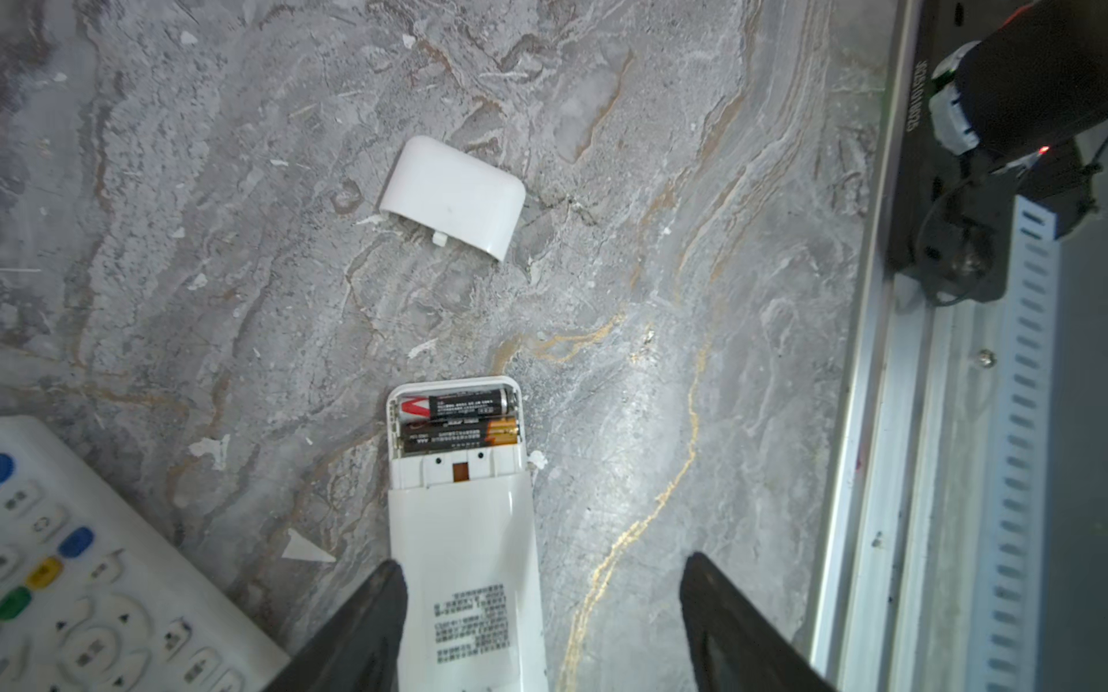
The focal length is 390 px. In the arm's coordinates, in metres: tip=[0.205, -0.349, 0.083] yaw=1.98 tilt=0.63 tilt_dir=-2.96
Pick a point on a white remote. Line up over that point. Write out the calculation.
White remote: pixel (113, 616)
Spot straight below the gripper: (514, 523)
Gap right in the picture ≈ -0.124 m
Gap up in the picture ≈ -0.019 m
Picture right, in the arm's axes = (cos(yaw), sin(yaw)) = (cos(1.98), sin(1.98)) = (-0.398, 0.917)
Picture up, in the arm's axes = (-sin(yaw), cos(yaw)) = (-0.917, -0.398)
Move = gap right × picture right + gap up × picture up = -0.124 × (-0.398, 0.917) + (-0.019) × (-0.917, -0.398) = (0.067, -0.106) m
Target = tip + move = (0.205, -0.349) + (0.067, -0.106) = (0.272, -0.455) m
Length of the move = √(0.067² + (-0.106)²) = 0.125 m
Lined up before the move (within 0.02 m)? 0.125 ≥ 0.02, so no
